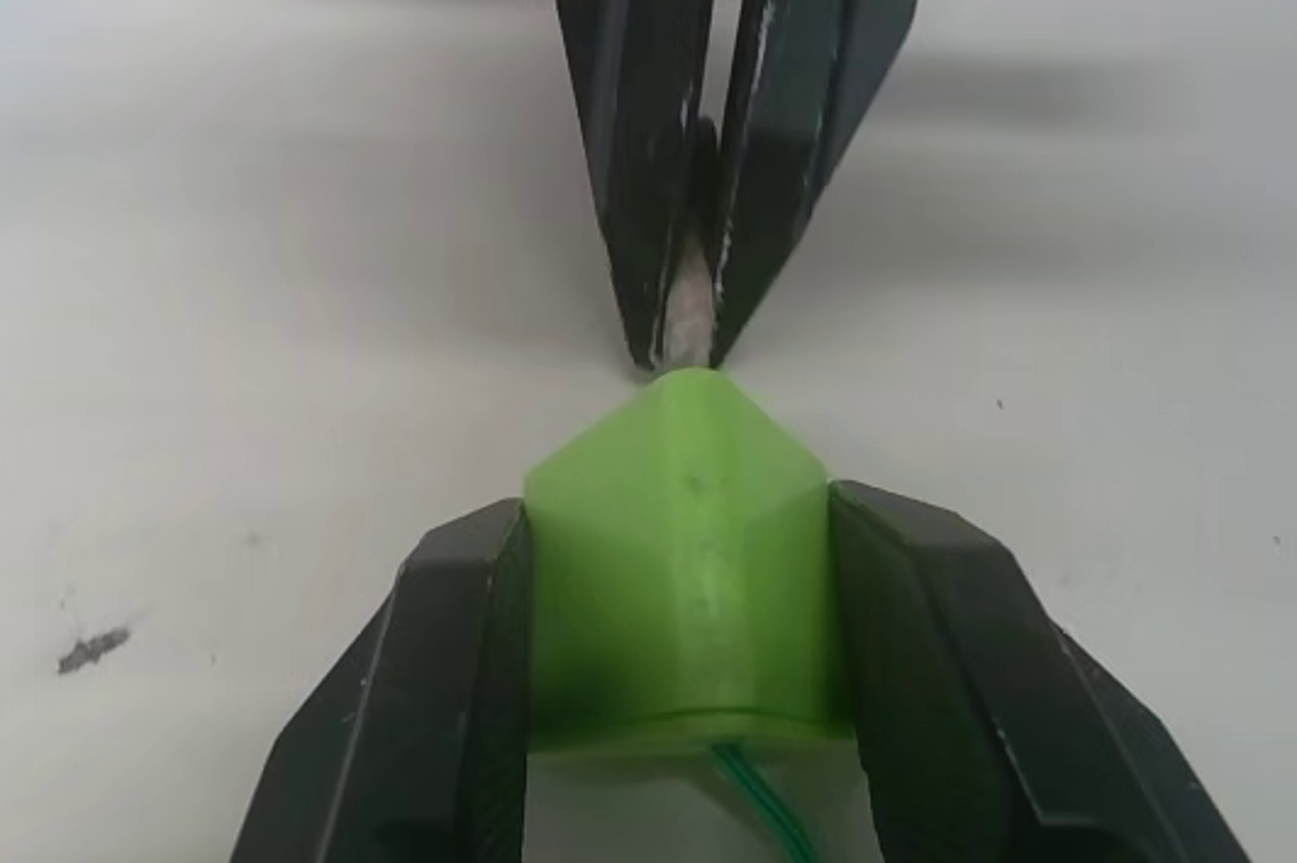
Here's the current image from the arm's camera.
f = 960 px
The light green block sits 3.1 inches from the camera.
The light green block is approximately 1.1 inches in width.
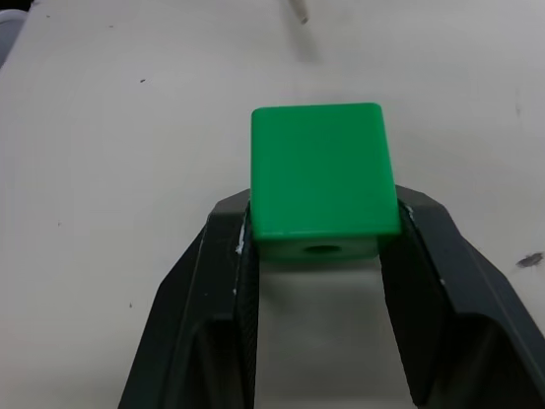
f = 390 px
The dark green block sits 3.0 inches from the camera.
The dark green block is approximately 1.1 inches in width.
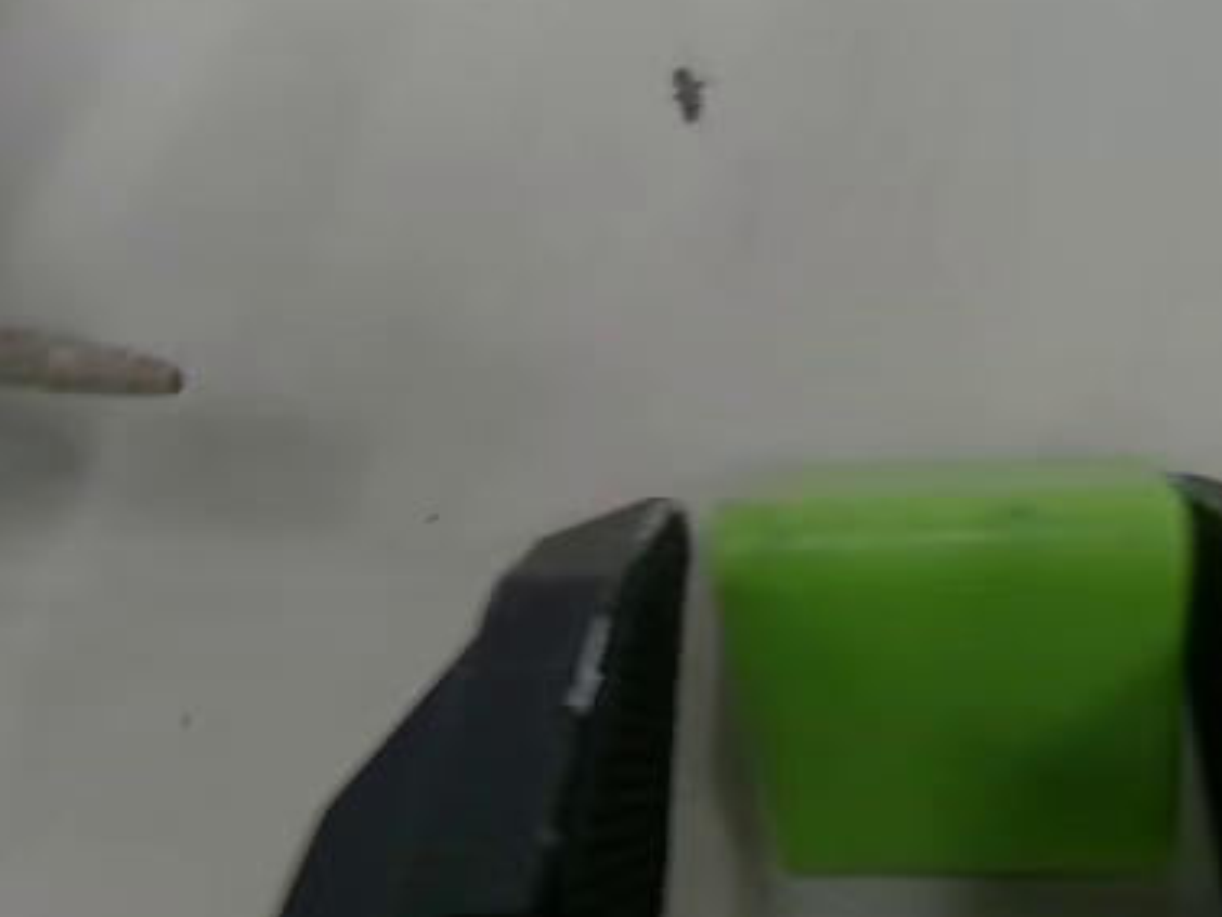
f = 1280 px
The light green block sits 3.3 inches from the camera.
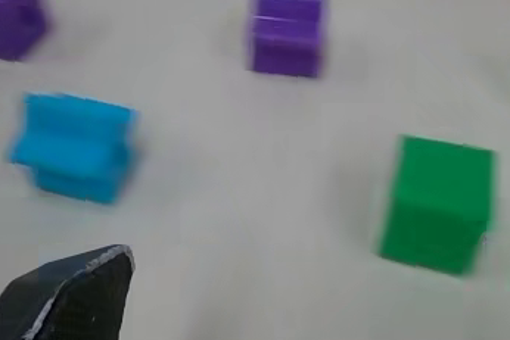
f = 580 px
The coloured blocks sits 6.3 inches from the camera.
